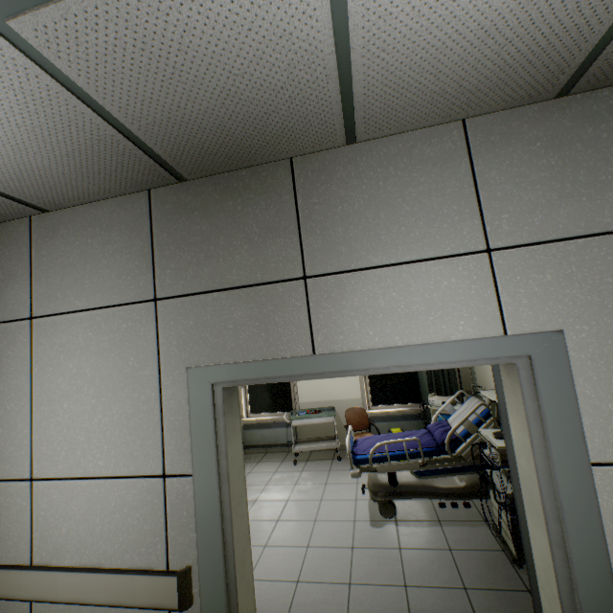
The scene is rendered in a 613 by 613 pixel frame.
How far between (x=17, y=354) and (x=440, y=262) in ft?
8.68

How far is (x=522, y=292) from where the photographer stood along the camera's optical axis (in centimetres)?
145

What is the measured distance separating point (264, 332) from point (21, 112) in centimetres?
138

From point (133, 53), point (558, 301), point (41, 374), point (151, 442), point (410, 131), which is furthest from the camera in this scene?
point (41, 374)

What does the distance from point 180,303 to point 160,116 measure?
0.94 metres

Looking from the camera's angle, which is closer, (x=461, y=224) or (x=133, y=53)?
(x=133, y=53)

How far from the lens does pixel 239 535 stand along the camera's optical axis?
167 cm

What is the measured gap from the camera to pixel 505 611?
7.92 ft

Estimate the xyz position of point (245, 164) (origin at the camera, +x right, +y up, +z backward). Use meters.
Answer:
(-0.34, 0.80, -1.73)

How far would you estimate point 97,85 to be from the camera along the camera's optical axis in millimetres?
1148

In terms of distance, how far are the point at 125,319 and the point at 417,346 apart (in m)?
1.68

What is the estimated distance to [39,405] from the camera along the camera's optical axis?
1926mm

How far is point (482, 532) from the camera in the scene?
337cm

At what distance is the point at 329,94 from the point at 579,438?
1822 mm

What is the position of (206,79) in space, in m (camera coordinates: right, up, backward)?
(-0.38, 0.87, -1.17)

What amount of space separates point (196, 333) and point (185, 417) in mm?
470

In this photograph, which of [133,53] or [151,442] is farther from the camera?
[151,442]

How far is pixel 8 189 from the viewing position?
173 centimetres

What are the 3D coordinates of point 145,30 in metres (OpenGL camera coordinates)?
(-0.51, 0.88, -0.97)

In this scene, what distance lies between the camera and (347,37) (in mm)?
1081

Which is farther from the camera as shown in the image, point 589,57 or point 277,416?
point 277,416

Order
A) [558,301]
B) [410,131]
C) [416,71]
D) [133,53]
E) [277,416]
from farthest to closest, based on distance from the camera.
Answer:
[277,416]
[410,131]
[558,301]
[416,71]
[133,53]

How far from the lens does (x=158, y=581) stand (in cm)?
161
